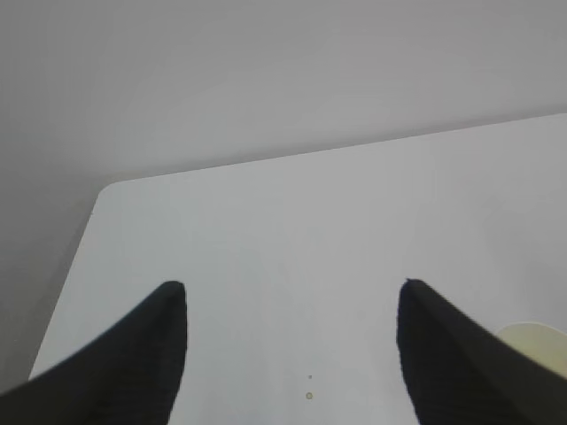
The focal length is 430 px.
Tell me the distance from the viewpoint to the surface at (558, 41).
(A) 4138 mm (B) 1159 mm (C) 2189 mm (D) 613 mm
(D)
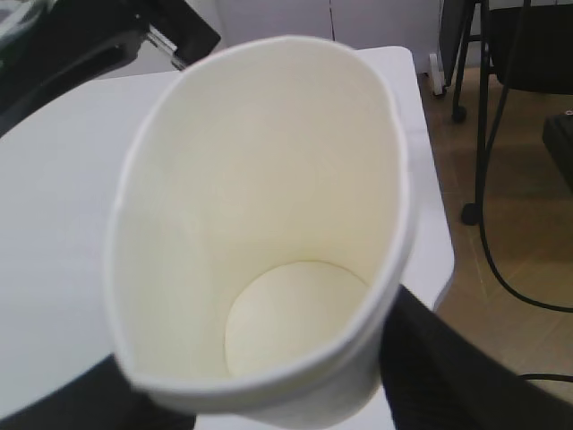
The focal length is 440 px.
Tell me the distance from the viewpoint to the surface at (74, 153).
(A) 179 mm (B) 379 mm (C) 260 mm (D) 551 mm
(D)
